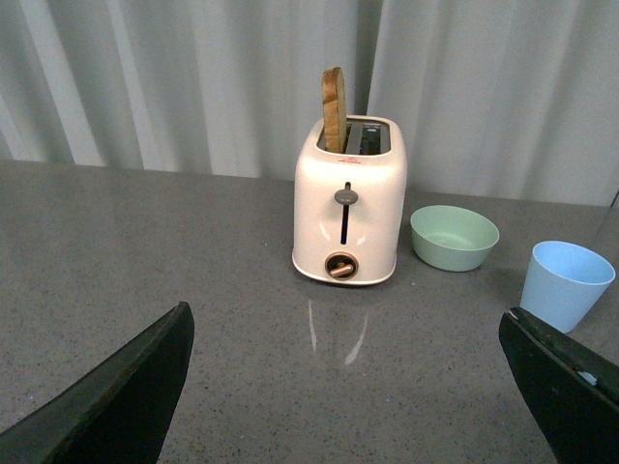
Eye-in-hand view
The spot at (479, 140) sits 27 inches from the camera.
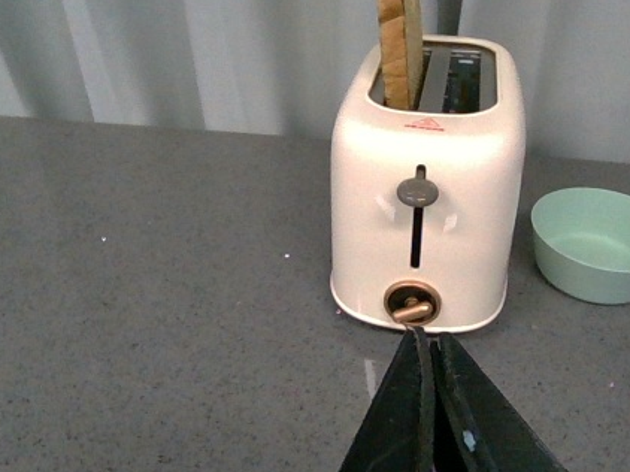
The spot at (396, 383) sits 3 inches from the camera.
